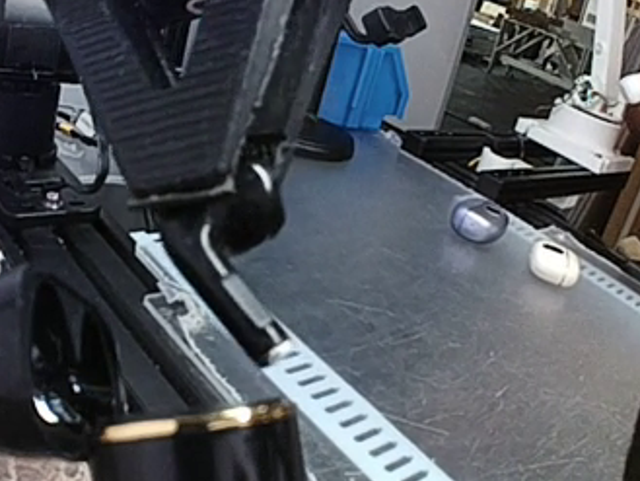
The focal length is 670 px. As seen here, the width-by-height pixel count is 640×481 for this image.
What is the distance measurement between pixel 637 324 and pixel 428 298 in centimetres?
20.6

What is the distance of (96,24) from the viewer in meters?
0.10

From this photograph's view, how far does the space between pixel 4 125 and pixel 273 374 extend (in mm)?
260

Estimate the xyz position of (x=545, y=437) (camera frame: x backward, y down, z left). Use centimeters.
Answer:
(-35.0, 10.9, -12.8)

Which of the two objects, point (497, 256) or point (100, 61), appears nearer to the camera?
point (100, 61)

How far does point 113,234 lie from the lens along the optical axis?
416 mm

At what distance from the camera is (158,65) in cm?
10.2

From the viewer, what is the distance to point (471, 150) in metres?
0.83

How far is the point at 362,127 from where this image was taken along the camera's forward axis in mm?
796

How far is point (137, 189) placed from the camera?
0.302 feet

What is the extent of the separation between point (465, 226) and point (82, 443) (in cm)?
53.5

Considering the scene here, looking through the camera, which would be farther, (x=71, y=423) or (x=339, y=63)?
(x=339, y=63)

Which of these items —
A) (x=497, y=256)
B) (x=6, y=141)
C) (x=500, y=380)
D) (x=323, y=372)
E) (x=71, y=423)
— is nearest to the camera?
(x=71, y=423)

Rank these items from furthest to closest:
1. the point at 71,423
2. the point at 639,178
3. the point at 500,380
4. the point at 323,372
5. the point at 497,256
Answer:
1. the point at 639,178
2. the point at 497,256
3. the point at 500,380
4. the point at 323,372
5. the point at 71,423

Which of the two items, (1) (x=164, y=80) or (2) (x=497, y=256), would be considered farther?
(2) (x=497, y=256)

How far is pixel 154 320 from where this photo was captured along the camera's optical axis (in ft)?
1.15

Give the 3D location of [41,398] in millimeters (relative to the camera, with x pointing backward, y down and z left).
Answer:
(-58, 15, 26)

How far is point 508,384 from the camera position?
0.39m

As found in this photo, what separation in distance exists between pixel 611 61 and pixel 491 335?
1.965 ft

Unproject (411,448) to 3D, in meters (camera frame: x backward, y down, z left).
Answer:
(-0.316, 0.101, -0.047)

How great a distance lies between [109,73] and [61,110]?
499 mm

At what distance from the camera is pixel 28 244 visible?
0.38 m

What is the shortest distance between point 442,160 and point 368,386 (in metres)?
0.48
